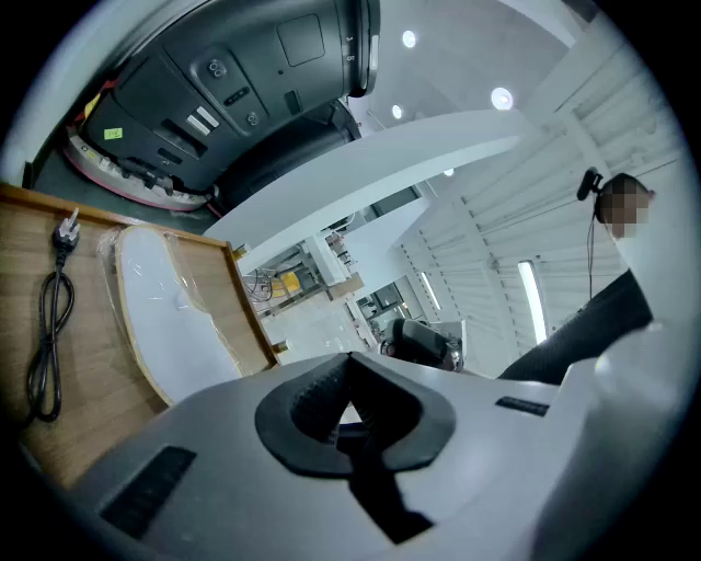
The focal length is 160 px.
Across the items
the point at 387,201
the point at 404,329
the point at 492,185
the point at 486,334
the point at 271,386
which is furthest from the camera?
the point at 387,201

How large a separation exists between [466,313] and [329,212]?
12.707 ft

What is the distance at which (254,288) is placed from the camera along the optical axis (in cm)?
102.9

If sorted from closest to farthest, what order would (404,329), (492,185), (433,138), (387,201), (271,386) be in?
(271,386) < (404,329) < (433,138) < (492,185) < (387,201)

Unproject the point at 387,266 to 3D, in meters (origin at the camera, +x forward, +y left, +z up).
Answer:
(4.438, -1.058, 0.234)

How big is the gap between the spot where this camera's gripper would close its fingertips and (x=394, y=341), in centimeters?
9.5

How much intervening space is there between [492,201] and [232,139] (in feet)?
8.219

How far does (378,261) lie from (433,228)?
1765mm

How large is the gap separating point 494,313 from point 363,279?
313.4 cm

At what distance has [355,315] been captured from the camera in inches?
186.98

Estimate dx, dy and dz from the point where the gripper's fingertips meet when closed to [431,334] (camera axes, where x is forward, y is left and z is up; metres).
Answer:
(0.083, -0.098, -0.023)

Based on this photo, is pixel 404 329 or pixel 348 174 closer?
pixel 404 329

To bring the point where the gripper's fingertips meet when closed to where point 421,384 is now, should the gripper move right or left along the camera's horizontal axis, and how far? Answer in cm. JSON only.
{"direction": "right", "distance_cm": 2.5}

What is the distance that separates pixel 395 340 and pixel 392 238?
4.566m

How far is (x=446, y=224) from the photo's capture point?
8.553 ft

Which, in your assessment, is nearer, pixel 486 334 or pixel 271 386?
pixel 271 386

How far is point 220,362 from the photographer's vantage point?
0.162m

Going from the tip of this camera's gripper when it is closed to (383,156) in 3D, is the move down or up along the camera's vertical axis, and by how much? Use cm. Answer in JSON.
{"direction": "up", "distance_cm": 55.4}

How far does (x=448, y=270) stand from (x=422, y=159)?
3211 mm

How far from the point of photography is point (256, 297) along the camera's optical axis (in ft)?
3.588

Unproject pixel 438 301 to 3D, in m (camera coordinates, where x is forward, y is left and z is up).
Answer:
(3.898, -2.312, -0.683)

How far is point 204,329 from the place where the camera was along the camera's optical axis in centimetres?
16.2

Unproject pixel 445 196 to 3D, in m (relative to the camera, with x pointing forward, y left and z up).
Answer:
(2.292, -1.559, 1.271)

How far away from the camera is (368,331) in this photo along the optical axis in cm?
470.2

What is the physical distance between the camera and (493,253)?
1.911m

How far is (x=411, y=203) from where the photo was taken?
4.495m
